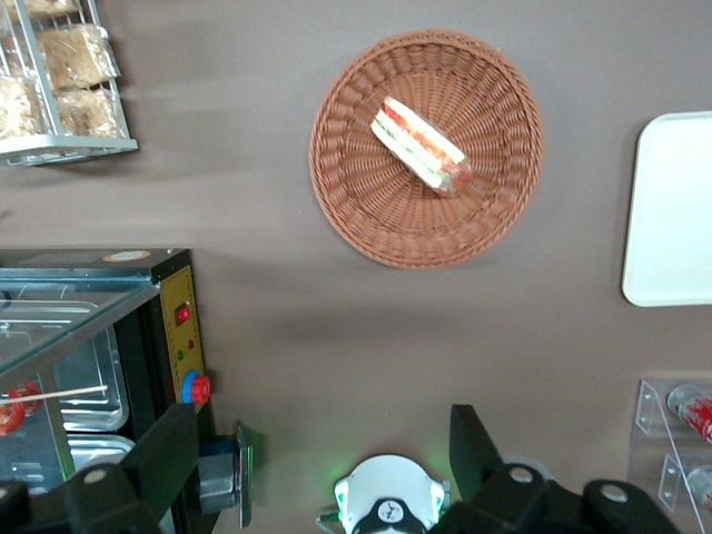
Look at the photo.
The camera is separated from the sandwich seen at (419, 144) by 50.2 cm.
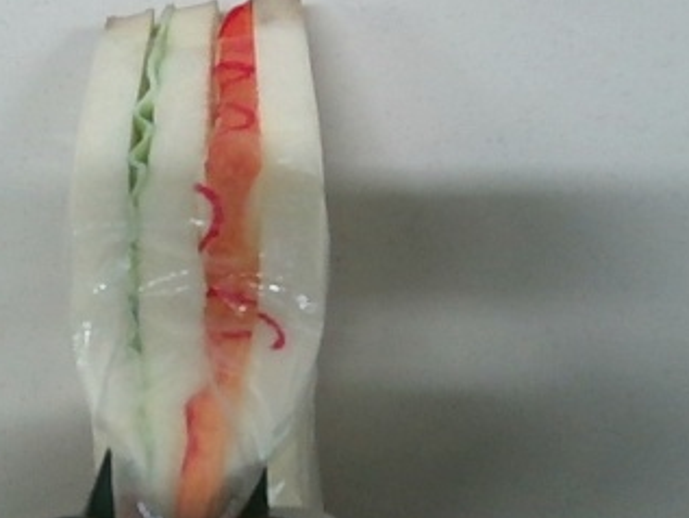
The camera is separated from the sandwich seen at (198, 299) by 13.9 cm.
